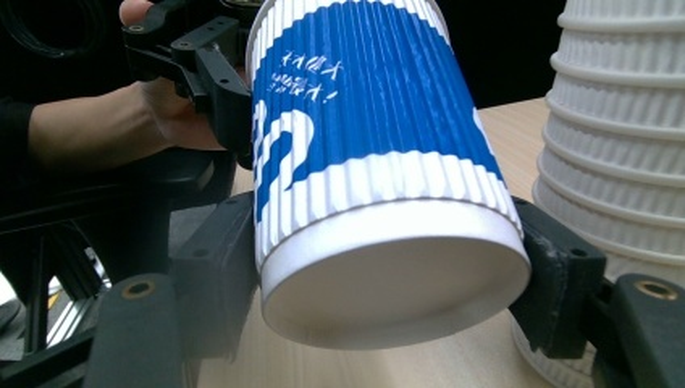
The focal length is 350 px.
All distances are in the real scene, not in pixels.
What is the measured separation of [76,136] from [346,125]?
0.359 metres

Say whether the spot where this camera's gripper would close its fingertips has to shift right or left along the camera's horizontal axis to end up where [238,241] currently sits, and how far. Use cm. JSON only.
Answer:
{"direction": "left", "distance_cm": 2.9}

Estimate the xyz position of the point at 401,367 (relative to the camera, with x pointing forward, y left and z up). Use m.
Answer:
(0.193, -0.033, -0.096)

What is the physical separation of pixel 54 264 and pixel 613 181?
1.334 m

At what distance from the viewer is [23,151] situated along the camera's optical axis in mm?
334

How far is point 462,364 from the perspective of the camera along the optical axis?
19.1 cm

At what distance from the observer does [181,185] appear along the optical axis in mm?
357

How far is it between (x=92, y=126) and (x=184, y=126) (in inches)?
5.10

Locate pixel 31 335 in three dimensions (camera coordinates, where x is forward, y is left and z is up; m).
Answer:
(0.885, 0.787, -0.360)

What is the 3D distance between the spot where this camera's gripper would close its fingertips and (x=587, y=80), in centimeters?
8.6

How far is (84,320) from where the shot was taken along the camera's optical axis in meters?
1.014

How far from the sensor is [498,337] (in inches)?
7.98

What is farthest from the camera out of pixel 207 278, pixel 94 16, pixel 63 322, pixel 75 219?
pixel 63 322

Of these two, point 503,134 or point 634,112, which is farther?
point 503,134

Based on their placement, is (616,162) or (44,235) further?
(44,235)

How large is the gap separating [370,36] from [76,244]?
130.4 centimetres

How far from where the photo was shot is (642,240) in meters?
0.121

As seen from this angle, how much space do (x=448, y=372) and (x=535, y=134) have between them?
35.5 centimetres

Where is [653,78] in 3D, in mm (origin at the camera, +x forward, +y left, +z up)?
(101, -90, 33)

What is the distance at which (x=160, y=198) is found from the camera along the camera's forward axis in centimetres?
35.6

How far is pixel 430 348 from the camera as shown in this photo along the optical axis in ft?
0.661

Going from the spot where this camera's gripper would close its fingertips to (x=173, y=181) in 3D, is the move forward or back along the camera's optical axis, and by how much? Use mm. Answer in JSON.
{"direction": "forward", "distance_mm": 242}

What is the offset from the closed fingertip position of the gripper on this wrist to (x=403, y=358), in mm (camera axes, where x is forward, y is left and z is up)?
(86, -26, -87)

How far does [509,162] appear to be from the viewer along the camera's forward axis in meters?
0.387

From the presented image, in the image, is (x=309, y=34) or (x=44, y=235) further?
(x=44, y=235)

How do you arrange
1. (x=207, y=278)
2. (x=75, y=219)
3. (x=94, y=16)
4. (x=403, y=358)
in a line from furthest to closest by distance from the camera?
(x=94, y=16) > (x=75, y=219) > (x=403, y=358) > (x=207, y=278)

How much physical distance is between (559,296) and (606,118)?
0.077 metres
